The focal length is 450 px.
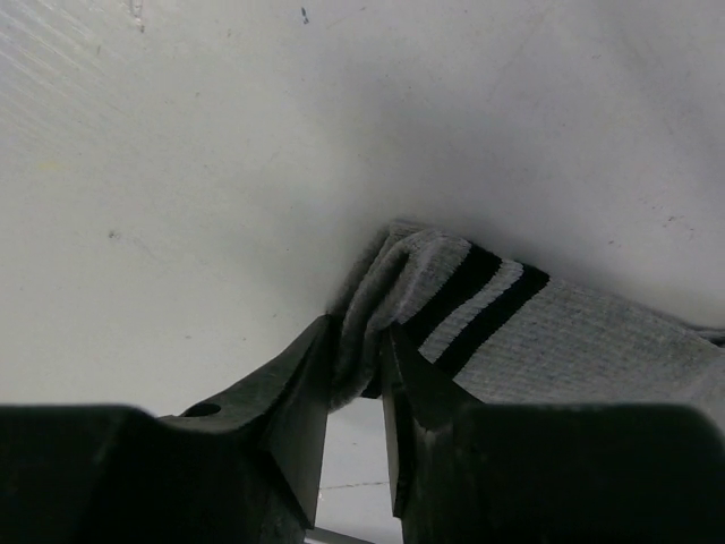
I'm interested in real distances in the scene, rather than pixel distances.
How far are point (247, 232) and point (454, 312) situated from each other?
0.066 metres

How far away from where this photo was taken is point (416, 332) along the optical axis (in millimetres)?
141

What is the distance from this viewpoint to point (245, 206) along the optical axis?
119mm

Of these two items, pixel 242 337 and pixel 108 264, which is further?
pixel 242 337

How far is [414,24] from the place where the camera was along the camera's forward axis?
0.304 ft

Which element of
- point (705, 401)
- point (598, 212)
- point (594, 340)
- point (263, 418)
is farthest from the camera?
point (705, 401)

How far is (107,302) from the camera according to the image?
139 millimetres

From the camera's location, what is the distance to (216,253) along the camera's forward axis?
12.9 centimetres

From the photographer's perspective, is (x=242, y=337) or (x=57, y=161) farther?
(x=242, y=337)

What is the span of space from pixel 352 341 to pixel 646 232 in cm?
9.5

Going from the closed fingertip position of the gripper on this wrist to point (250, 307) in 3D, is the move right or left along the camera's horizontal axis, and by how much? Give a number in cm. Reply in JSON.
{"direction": "left", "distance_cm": 3.4}

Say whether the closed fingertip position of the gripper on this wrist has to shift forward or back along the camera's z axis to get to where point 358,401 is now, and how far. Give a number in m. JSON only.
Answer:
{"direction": "forward", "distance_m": 0.031}

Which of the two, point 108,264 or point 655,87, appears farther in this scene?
point 108,264

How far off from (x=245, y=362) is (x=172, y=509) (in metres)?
0.120

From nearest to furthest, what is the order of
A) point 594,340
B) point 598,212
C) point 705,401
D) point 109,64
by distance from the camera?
point 109,64 → point 598,212 → point 594,340 → point 705,401

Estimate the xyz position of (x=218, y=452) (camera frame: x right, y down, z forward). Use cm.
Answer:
(-1.6, 1.9, 4.7)

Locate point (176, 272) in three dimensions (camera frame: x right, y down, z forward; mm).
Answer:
(-58, 1, 132)

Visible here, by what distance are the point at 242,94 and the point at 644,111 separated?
0.314 ft

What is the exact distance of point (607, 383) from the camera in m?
0.164

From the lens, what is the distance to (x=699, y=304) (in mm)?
153

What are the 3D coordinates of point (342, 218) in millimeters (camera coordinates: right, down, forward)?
(-8, -14, 123)

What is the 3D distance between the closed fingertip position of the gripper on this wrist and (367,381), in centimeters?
1.9

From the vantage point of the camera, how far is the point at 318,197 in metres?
0.118

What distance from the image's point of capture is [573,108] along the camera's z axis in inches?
4.17

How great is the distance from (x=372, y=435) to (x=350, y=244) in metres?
0.107

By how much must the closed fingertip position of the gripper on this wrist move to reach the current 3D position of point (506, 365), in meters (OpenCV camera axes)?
(0.052, 0.015, 0.005)

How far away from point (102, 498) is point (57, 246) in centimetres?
11.7
